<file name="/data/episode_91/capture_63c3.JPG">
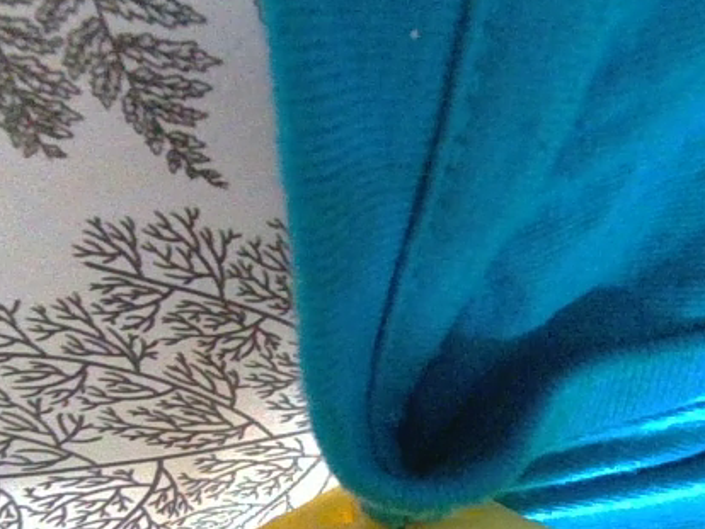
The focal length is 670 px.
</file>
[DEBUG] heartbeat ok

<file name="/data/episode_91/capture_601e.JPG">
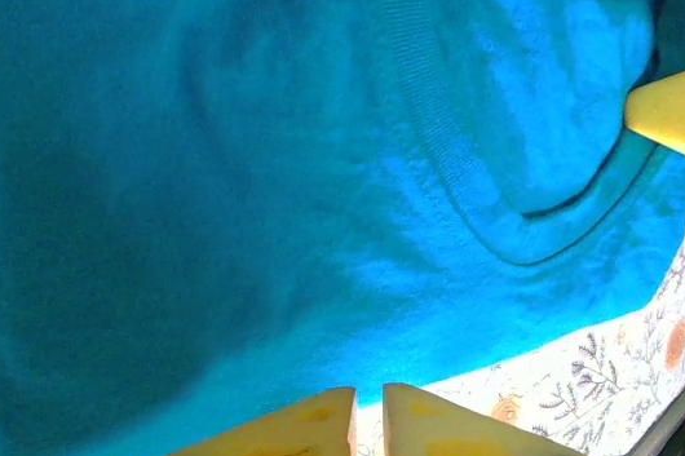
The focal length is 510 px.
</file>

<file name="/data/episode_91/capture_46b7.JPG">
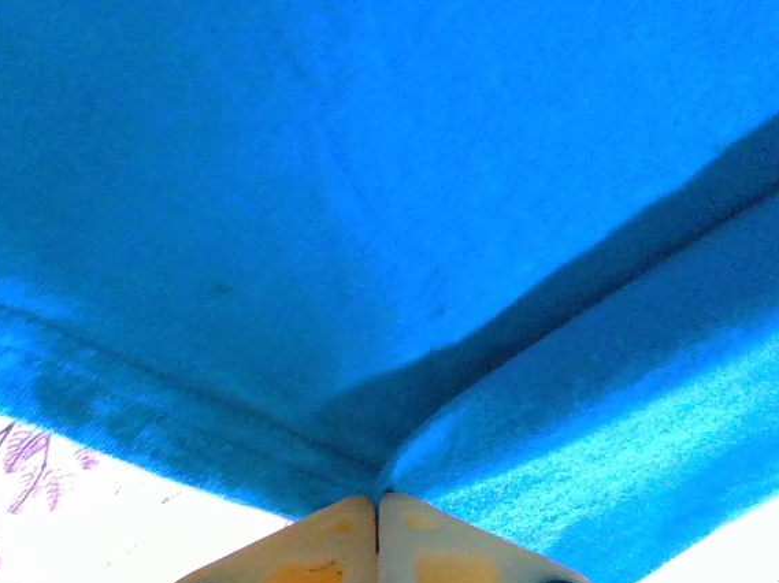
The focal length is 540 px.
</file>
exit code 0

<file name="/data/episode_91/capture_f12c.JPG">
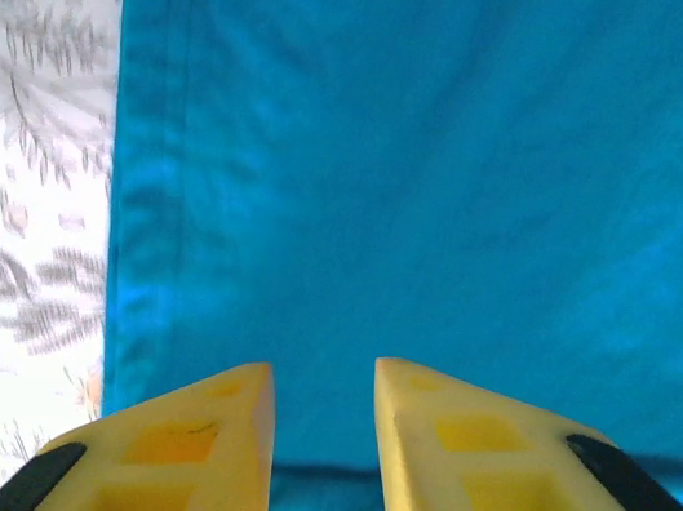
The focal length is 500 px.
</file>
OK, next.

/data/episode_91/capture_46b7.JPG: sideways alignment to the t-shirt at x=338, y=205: left: 0.6 cm
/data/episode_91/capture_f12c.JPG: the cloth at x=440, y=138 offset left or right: right: 4.4 cm
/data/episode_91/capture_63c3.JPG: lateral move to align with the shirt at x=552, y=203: right: 1.6 cm
